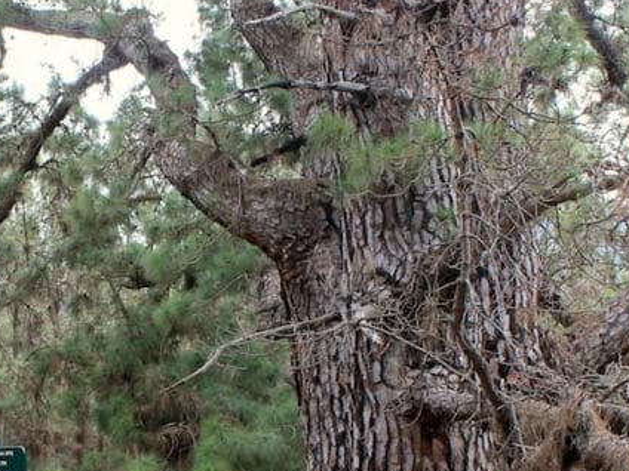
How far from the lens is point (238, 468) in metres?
7.21

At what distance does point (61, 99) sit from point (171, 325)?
1767mm

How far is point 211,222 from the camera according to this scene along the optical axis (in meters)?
7.85

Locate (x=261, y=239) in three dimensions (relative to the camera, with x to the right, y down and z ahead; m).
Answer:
(-0.29, 0.02, 6.33)

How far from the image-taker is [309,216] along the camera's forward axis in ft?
20.6

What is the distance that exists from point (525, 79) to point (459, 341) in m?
1.77

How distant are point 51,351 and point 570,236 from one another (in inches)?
189

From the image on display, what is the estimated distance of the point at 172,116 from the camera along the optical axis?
5.54 metres

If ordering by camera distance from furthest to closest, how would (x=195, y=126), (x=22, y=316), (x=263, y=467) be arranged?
1. (x=22, y=316)
2. (x=263, y=467)
3. (x=195, y=126)

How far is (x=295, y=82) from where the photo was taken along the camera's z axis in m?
5.67

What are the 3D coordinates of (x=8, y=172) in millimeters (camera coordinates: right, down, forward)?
(-2185, -458, 8167)

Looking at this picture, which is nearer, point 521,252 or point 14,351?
point 521,252

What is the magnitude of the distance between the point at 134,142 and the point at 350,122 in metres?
1.12

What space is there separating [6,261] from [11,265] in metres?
0.05

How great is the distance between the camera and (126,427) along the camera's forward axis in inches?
324

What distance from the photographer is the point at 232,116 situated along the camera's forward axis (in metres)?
5.67

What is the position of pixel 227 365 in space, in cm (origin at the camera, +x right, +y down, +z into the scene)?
(-61, 91, 808)

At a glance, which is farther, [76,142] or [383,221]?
[76,142]

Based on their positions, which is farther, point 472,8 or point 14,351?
point 14,351

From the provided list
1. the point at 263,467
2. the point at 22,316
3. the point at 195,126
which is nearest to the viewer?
the point at 195,126

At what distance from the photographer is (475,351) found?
4589 millimetres

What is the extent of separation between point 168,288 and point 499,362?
11.3 ft

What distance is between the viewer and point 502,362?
516 cm
